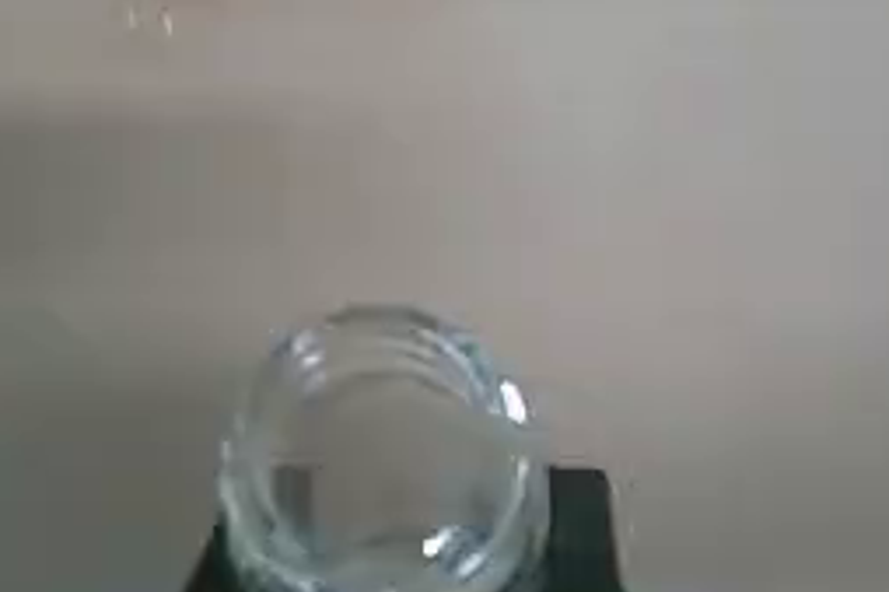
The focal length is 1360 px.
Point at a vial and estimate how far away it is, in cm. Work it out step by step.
Position in the image: (379, 460)
Endpoints: (229, 541), (544, 541)
Apparent size = 544 - 229 = 315 px
True size: about 3.0 cm
Depth = focal length * true size / apparent size = 1360 * 3.0 / 315 = 13.0 cm
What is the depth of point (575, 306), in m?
0.281
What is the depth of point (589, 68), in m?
0.309
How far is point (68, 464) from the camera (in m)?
0.265
